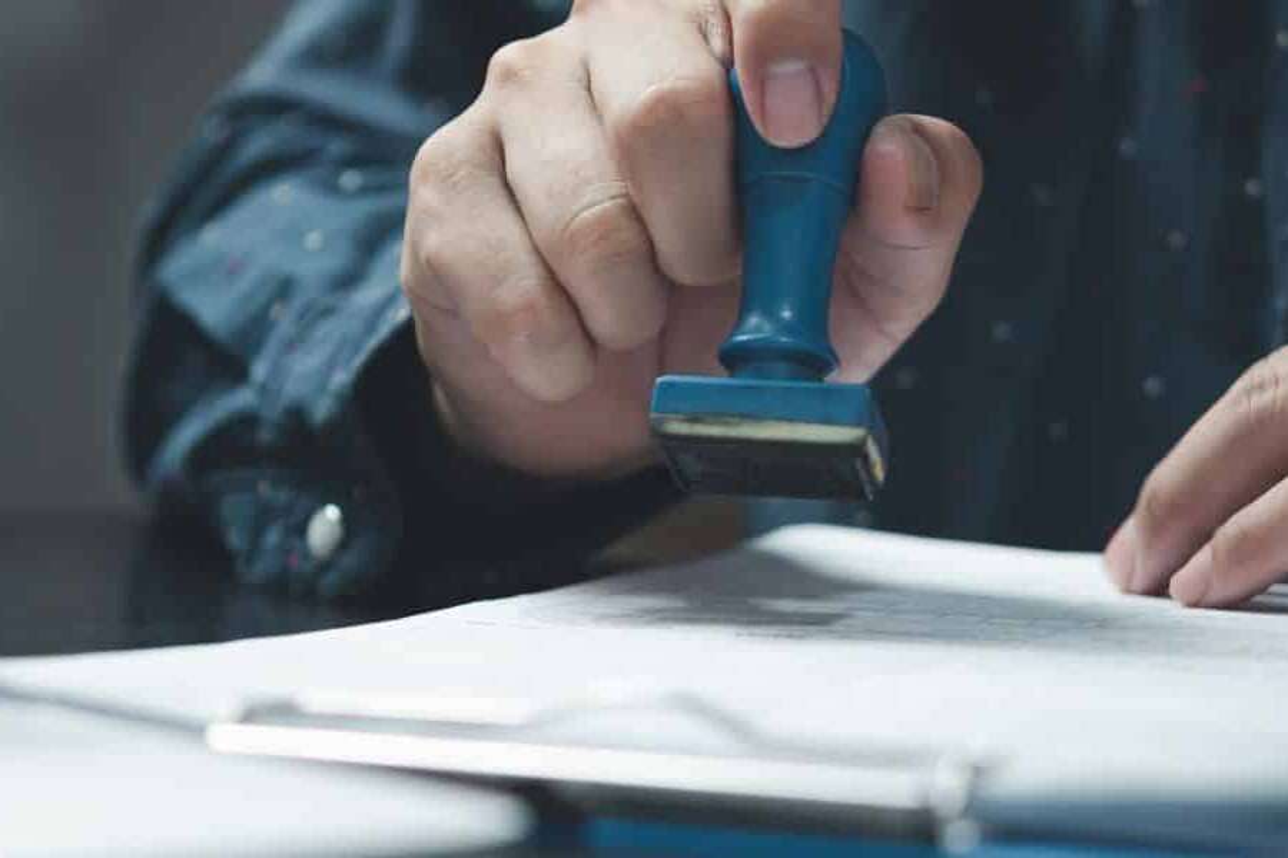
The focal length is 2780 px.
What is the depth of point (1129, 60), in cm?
76.8
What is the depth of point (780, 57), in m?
0.541
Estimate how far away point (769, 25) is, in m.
0.545
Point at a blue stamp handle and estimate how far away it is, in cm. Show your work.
Location: (797, 229)
Endpoints: (763, 378), (846, 32)
Apparent span = sqrt((846 - 763)^2 + (378 - 32)^2) = 356 px
Real span: about 7.0 cm
Distance from the camera = focal length * real span / apparent span = 2780 * 7.0 / 356 = 54.7 cm
